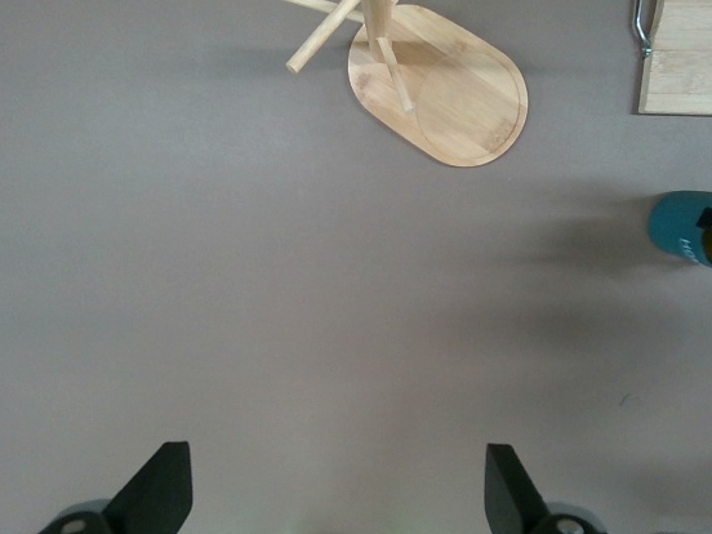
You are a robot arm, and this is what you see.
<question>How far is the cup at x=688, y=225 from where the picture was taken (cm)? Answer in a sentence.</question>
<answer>From the viewpoint of this photo, the cup at x=688, y=225 is 51.1 cm away.</answer>
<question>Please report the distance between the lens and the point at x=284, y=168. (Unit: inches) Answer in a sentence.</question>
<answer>The camera sees the point at x=284, y=168 at a depth of 24.3 in.</answer>
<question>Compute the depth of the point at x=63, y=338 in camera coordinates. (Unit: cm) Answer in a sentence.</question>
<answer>Seen from the camera, the point at x=63, y=338 lies at a depth of 67.5 cm.</answer>
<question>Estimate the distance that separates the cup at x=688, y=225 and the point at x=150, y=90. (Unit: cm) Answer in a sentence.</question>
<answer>The segment joining the cup at x=688, y=225 and the point at x=150, y=90 has a length of 62.5 cm.</answer>
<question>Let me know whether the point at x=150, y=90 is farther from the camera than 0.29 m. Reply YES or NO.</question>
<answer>YES</answer>
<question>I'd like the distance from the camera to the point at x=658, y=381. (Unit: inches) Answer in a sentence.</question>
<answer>The point at x=658, y=381 lies at roughly 24.9 in from the camera.</answer>
